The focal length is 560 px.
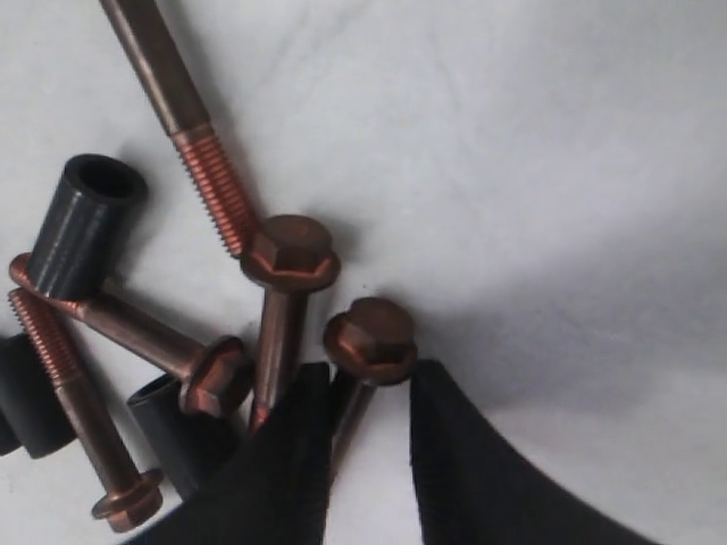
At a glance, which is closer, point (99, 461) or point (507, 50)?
point (507, 50)

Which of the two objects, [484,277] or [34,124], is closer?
[484,277]

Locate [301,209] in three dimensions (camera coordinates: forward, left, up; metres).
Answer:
(0.115, 0.014, 0.008)

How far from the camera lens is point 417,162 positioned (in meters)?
0.10

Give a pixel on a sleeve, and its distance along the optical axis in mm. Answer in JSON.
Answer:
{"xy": [85, 217], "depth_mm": 116}

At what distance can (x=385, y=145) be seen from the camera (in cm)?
10.6

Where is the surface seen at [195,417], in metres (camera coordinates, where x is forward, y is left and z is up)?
(0.134, 0.042, -0.041)

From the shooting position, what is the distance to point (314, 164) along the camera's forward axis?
0.11 metres

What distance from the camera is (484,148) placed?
100 mm

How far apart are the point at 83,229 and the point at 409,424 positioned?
81 millimetres

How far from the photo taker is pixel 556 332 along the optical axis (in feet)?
0.35

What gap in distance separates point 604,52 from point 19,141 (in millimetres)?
129

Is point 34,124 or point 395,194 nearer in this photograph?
point 395,194

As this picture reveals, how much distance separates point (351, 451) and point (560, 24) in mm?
99

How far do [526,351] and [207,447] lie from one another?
0.260 ft

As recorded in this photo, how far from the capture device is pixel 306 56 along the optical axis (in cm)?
10.5

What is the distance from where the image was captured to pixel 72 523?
176 millimetres

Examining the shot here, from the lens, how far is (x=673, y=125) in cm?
8.9
